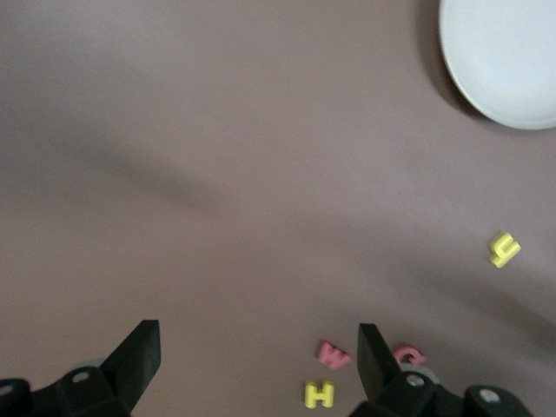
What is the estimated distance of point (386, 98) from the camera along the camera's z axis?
1.057 ft

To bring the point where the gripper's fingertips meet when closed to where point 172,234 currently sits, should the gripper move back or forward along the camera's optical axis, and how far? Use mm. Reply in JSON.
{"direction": "forward", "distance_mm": 172}

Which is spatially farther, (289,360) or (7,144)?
(289,360)

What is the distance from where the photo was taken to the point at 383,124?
1.077ft

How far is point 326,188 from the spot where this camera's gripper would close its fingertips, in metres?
0.203

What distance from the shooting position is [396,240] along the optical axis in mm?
360

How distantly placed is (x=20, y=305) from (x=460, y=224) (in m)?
0.466

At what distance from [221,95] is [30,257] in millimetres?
244

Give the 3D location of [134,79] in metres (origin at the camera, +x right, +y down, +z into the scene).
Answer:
(-0.131, -0.118, 0.298)

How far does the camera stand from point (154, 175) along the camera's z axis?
1.051 feet

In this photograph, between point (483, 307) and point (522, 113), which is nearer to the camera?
point (522, 113)

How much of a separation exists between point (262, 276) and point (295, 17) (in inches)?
9.87

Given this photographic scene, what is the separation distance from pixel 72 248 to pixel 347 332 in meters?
0.304

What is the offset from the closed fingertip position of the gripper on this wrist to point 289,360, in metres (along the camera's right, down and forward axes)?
(0.021, 0.108, 0.221)

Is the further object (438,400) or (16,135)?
(16,135)

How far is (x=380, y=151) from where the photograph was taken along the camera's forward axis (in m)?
0.335

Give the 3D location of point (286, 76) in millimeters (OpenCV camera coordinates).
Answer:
(5, -125, 309)

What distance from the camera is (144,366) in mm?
133

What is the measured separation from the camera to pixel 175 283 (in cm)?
34.9

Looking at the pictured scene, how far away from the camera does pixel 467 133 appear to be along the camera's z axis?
1.112ft

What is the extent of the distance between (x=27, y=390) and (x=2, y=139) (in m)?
0.292

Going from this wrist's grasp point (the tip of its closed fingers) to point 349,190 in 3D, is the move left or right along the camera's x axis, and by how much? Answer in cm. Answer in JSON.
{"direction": "right", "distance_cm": 8.0}

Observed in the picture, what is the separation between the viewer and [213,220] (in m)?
0.337

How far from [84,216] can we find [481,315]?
0.450 meters

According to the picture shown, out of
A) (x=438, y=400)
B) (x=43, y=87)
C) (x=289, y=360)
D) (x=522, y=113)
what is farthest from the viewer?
(x=289, y=360)

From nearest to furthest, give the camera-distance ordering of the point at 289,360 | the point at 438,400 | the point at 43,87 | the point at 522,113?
the point at 438,400 < the point at 43,87 < the point at 522,113 < the point at 289,360

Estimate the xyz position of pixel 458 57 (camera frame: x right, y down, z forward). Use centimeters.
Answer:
(16.4, -14.3, 30.8)
